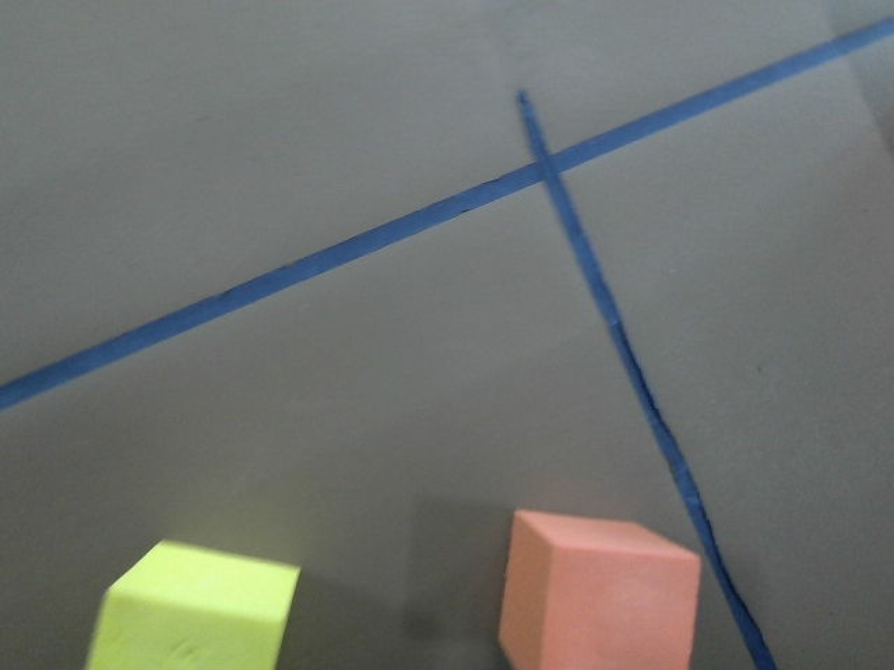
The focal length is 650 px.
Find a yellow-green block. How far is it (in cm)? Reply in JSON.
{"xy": [193, 607], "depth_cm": 22.9}
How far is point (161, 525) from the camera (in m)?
0.28
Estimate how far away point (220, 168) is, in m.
0.29
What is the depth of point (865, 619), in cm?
33.0
